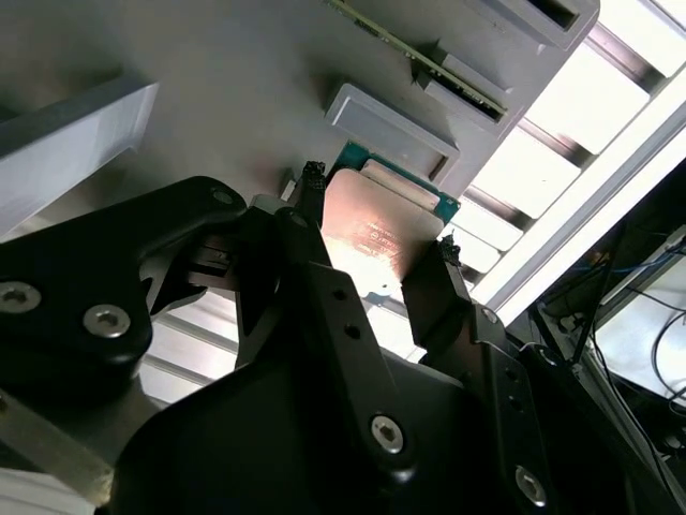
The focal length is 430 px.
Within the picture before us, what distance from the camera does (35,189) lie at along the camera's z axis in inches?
4.92

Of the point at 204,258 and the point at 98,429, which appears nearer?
the point at 98,429

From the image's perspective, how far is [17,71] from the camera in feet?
0.581

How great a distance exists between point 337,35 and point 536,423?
151 mm

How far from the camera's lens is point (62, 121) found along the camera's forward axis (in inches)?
4.99

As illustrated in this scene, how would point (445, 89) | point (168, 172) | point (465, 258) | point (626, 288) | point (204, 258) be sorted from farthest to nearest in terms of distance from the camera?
point (626, 288)
point (465, 258)
point (168, 172)
point (445, 89)
point (204, 258)

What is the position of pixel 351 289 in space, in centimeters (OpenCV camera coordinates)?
(0.2, 0.7, 9.1)

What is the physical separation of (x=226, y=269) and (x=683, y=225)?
1092 millimetres

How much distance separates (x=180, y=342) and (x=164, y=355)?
1.8cm

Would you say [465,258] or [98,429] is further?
[465,258]

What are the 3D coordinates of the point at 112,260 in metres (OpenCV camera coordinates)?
(-0.042, 0.001, 0.077)

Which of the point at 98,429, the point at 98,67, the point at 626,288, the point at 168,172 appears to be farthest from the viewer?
the point at 626,288

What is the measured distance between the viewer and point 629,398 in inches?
57.60

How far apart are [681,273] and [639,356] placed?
1.025 feet

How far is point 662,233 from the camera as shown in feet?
3.498

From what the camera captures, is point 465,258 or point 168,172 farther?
point 465,258

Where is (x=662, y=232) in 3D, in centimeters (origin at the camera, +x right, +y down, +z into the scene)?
(82.2, -5.9, 107.4)

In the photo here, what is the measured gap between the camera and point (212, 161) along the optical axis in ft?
0.643

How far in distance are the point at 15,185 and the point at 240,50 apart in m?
0.098

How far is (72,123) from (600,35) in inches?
7.82

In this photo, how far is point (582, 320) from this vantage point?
1278 millimetres

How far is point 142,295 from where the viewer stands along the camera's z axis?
7.3 centimetres

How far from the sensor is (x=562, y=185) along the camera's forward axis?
0.207 m
